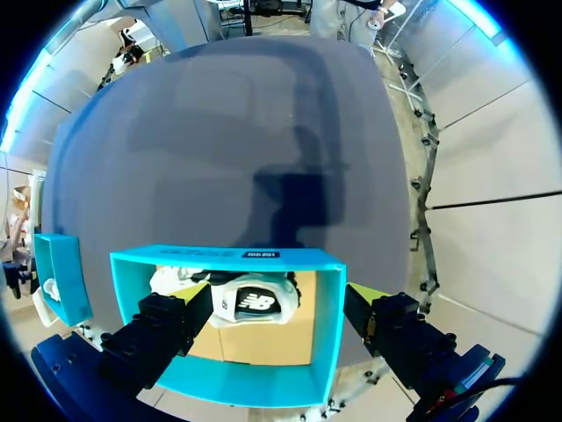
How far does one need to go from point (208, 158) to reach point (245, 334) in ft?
1.278

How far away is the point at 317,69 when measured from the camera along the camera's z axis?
0.381 m

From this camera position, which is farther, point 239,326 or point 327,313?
point 239,326

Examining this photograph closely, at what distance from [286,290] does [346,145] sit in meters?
0.319

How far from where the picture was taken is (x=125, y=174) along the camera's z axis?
35.8cm

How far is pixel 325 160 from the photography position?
368mm

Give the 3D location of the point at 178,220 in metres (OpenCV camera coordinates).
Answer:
(-0.215, 0.010, 0.356)

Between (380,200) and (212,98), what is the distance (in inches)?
18.27

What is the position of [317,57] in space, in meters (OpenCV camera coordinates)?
(0.110, -0.455, 0.384)

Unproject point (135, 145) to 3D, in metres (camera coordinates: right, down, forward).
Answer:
(-0.387, -0.188, 0.362)

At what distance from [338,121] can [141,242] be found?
54.2 centimetres

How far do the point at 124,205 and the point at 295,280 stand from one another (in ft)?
1.496

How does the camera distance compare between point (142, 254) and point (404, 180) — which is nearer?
point (142, 254)

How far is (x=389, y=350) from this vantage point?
51 millimetres

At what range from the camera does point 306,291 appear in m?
0.350

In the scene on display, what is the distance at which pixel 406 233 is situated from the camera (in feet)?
1.199

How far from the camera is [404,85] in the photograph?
3.915 feet

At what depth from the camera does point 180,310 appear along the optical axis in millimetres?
70

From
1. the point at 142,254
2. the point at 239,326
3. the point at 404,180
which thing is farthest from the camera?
the point at 404,180

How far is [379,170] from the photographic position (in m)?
0.370

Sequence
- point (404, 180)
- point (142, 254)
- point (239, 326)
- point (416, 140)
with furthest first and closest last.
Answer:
point (416, 140), point (404, 180), point (239, 326), point (142, 254)

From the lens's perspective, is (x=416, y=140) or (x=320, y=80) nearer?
(x=320, y=80)

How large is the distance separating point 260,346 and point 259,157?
41.3 cm
